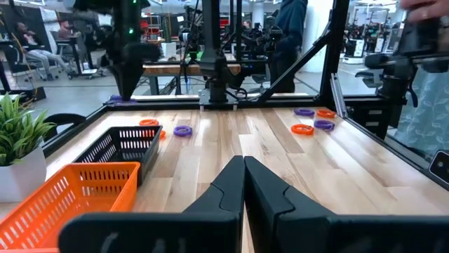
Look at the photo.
Measured from the fingertips, the black basket at 128,143 is 44 centimeters away.
